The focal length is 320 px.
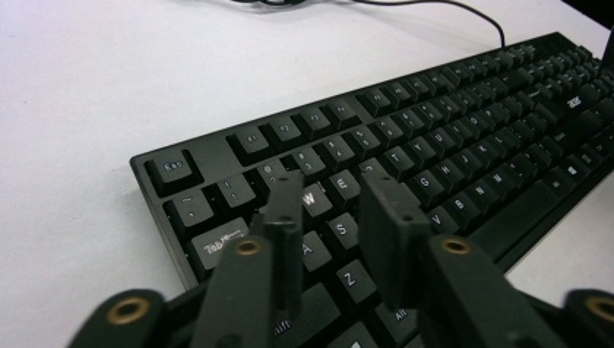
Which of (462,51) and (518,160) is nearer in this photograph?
(518,160)

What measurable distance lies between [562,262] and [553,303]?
31 mm

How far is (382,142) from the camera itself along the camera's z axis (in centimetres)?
18.4

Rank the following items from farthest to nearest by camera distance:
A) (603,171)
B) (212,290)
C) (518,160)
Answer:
(603,171) → (518,160) → (212,290)

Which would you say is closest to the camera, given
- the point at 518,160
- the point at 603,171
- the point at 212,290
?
the point at 212,290

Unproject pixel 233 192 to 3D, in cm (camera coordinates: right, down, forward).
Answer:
(-3.1, 0.8, 13.4)

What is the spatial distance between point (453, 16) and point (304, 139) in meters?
0.285

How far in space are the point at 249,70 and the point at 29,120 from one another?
119mm

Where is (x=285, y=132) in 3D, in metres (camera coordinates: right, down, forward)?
(-0.011, -0.021, 0.161)

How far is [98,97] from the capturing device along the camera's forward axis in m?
0.166

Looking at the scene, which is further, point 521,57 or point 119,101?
point 521,57

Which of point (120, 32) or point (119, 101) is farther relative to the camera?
point (120, 32)

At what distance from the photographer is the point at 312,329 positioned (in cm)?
11.0

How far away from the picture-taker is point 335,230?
0.457 feet

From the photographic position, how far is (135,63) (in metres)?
0.187

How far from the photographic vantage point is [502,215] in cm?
17.0

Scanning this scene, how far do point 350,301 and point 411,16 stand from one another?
0.296 metres

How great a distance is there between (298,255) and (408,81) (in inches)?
7.03

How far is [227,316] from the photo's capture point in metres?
0.051

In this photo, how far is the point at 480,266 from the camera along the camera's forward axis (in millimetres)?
61

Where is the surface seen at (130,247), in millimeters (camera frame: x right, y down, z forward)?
(-71, 30, 126)

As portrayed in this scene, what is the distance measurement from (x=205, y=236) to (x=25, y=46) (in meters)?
0.162

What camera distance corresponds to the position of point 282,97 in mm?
201
